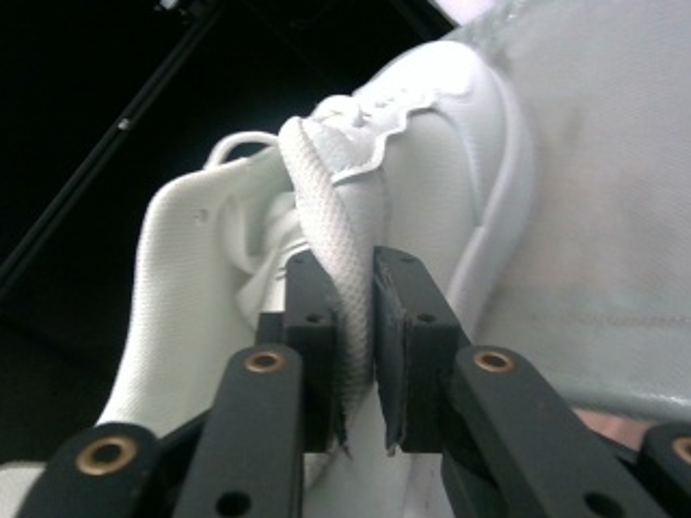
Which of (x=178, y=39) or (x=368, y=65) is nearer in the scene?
(x=178, y=39)

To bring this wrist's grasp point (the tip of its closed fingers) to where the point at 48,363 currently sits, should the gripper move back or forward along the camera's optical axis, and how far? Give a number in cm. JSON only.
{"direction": "forward", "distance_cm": 90.2}

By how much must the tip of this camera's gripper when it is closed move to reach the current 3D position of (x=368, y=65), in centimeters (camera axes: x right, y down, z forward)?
(6.8, -61.2, 135.9)

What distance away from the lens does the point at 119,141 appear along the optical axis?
109.8cm

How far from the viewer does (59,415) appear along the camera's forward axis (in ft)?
3.342

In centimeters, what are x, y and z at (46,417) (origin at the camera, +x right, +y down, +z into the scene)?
(-67.6, 35.9, 100.2)

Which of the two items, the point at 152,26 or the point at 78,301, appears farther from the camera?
the point at 152,26

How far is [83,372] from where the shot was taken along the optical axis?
1059 millimetres

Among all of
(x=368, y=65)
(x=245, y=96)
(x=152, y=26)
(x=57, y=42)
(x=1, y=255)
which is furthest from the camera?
(x=368, y=65)

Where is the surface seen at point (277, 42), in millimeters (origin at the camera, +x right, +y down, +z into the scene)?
(-206, -653, 1395)

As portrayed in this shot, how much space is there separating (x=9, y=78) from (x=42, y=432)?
0.791 metres

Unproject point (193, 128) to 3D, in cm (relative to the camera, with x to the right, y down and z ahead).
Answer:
(-41.2, -35.3, 123.6)

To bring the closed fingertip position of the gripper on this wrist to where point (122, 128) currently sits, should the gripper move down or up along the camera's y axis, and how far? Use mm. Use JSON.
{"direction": "up", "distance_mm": 328}

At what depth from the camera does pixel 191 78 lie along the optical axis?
1.229 metres

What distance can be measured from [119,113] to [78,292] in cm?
45.1

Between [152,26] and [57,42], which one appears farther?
[152,26]

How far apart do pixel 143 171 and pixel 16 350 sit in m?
0.508

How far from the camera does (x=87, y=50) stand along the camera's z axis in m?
1.081

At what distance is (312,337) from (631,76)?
234 mm

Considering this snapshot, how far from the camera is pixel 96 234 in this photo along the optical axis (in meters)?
1.081

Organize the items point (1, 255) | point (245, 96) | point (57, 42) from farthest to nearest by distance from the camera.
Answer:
point (245, 96) → point (57, 42) → point (1, 255)

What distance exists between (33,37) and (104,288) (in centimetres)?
59.6

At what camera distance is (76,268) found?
1.055 m

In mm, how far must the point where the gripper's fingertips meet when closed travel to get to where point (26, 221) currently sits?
1118

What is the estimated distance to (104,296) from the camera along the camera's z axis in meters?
1.095

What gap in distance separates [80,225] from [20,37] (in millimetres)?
437

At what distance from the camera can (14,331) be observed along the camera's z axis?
972 millimetres
